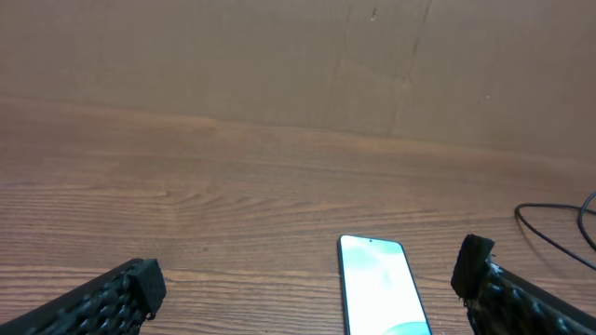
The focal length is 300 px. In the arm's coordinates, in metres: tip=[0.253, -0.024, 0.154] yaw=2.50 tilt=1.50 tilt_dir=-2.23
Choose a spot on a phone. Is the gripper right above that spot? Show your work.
Phone: pixel (384, 310)
Where the gripper would land: below the picture
Gap right in the picture ≈ 0.108 m
Gap up in the picture ≈ 0.106 m
Picture right, in the arm's axes = (cos(yaw), sin(yaw)) = (cos(2.50), sin(2.50)) = (-0.801, 0.598)
Picture up, in the arm's axes = (-sin(yaw), cos(yaw)) = (-0.598, -0.801)
Move = gap right × picture right + gap up × picture up = 0.108 × (-0.801, 0.598) + 0.106 × (-0.598, -0.801) = (-0.150, -0.020) m
New position = tip + move = (0.253, -0.024) + (-0.150, -0.020) = (0.103, -0.044) m
Distance to move = √((-0.150)² + (-0.020)²) = 0.151 m
Lined up (within 0.02 m)? 0.151 ≥ 0.02, so no
